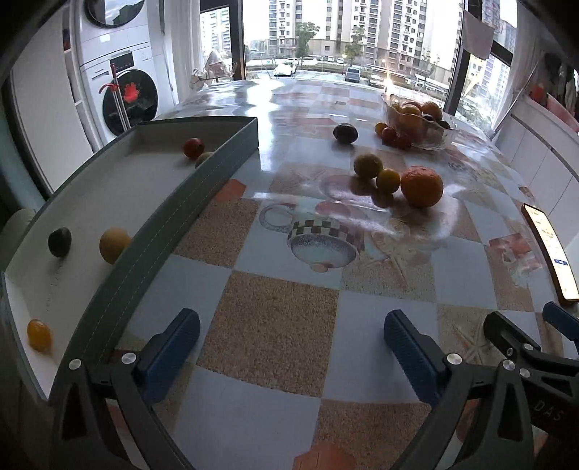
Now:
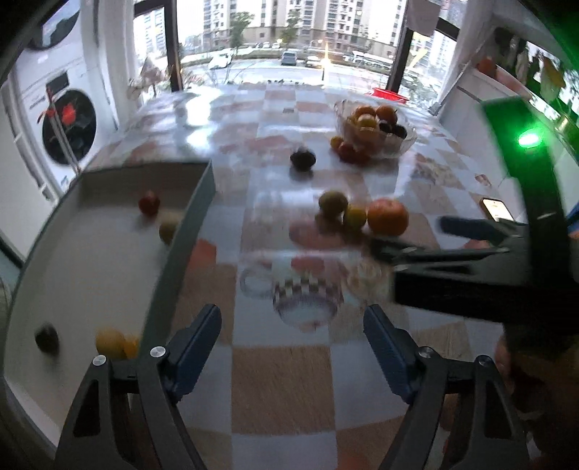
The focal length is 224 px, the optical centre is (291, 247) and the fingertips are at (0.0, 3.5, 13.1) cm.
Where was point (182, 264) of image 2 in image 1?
[207, 194]
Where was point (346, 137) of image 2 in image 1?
[390, 124]
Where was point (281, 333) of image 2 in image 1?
[289, 266]
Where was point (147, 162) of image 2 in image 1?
[201, 117]
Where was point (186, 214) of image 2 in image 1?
[220, 149]
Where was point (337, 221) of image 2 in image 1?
[370, 183]
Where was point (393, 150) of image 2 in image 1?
[436, 141]
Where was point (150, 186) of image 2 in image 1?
[198, 138]
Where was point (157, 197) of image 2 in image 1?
[202, 144]
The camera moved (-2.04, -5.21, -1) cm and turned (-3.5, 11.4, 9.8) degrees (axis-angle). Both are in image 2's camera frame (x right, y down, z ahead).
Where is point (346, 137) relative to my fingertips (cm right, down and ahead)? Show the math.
Match in image 1: (390, 124)
Lens distortion: too large to triangulate
Depth by eye: about 26.4 cm
Right of the camera: about 7.3 cm
Down from the camera: about -14.4 cm
Offset = (right, down, depth) - fingertips = (7.3, -14.4, 26.4) - (0.0, 3.5, 13.1) = (7.3, -17.9, 13.3) cm
Would the fingertips close on that exact spot? no
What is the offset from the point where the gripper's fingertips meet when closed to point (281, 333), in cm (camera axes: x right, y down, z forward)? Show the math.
Match in image 1: (289, 266)
Lens distortion: small
With the camera's turn undone = (289, 266) rotated by (3.5, -11.4, -9.8) degrees = (246, 256)
Parallax in y = 256 - 333 = -77 px
Pixels from centre = 256 - 247 = 9 px
Depth = (focal length * move down - pixels from centre * move ahead) / parallax = (224 * (-5.21) - 9 * (-1)) / (-77) = (-1167.04 - (-9)) / (-77) = -1158.04 / (-77) = 15.0 cm
Right of the camera: about -0.7 cm
Down from the camera: about 6.2 cm
Offset = (right, down, depth) - fingertips = (-0.7, 6.2, 15.0) - (0.0, 3.5, 13.1) = (-0.7, 2.7, 1.9) cm
Would the fingertips close on that exact spot? no
